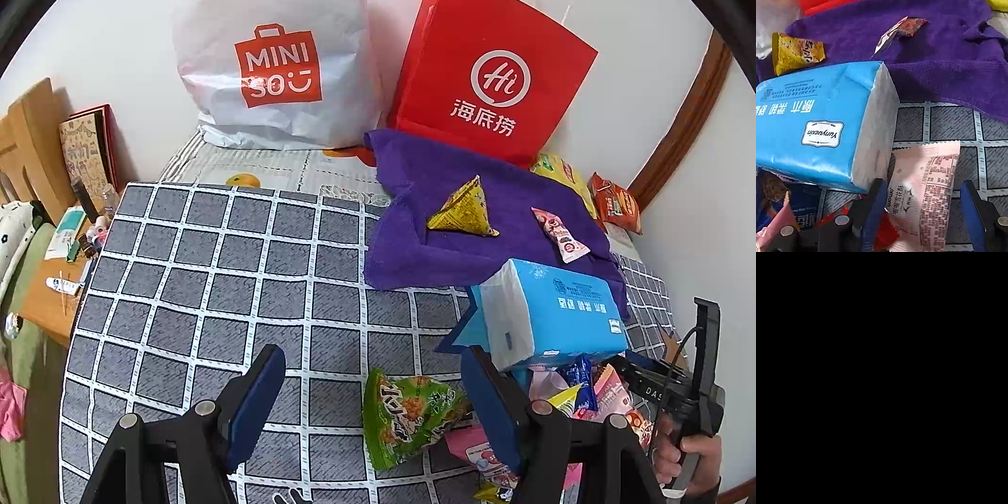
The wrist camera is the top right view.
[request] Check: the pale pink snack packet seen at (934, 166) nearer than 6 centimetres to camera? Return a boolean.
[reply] false
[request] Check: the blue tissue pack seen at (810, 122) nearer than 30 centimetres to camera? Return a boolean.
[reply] true
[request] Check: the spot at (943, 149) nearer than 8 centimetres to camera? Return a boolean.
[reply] false
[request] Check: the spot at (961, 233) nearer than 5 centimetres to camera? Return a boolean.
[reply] false
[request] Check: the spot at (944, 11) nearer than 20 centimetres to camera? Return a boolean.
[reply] false
